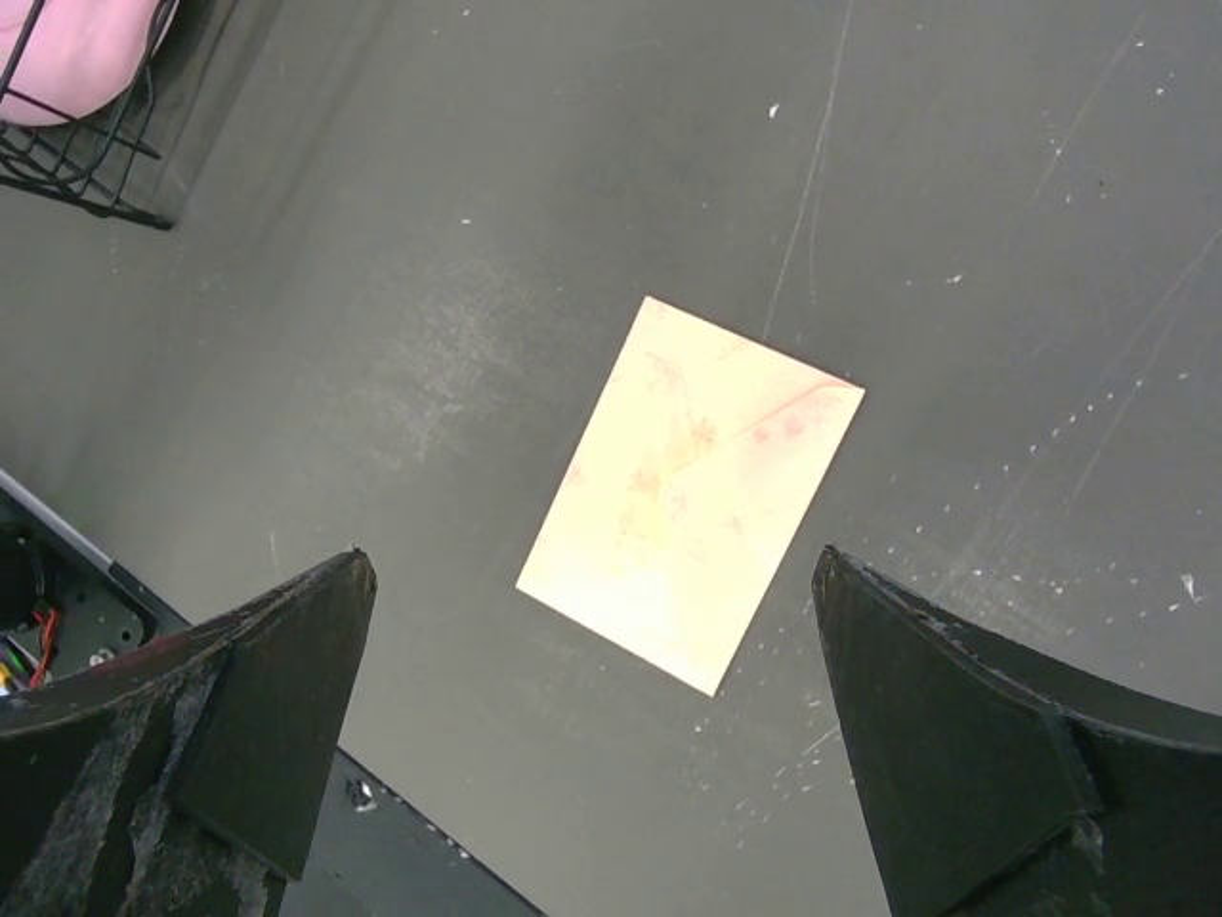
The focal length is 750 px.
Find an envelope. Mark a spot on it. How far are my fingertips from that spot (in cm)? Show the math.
Where the fingertips would meet: at (592, 566), depth ≈ 14.9 cm
Envelope: at (711, 440), depth ≈ 35.7 cm
Ahead = object depth − fingertip depth = 35.7 − 14.9 = 20.8 cm
Right of the fingertips ≈ 5.1 cm
Down from the fingertips ≈ -3.2 cm
Straight-line distance = √(ahead² + right² + down²) = √(20.8² + 5.1² + (-3.2)²) = 21.7 cm
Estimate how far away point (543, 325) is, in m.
0.378
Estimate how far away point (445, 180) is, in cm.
38.9
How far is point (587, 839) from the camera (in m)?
0.383
